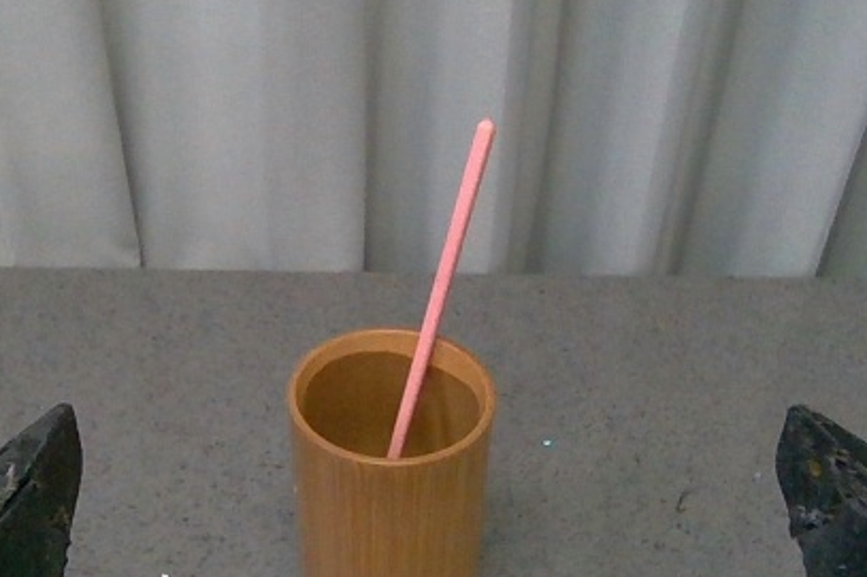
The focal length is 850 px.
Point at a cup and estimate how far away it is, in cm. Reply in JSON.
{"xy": [388, 524], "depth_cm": 32.2}
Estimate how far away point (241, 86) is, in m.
0.581
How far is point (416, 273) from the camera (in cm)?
65.0
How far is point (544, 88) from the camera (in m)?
0.619
